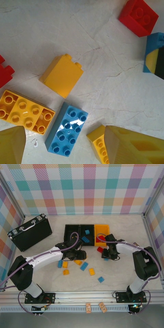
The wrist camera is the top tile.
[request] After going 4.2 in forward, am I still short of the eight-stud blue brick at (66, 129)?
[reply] No.
